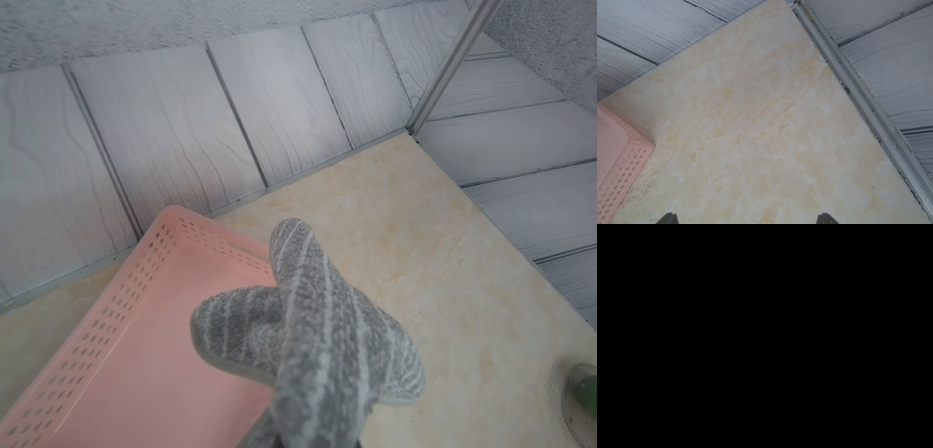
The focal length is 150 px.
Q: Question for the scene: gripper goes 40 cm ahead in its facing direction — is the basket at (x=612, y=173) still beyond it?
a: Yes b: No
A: b: No
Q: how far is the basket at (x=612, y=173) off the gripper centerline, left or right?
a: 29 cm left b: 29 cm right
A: a: 29 cm left
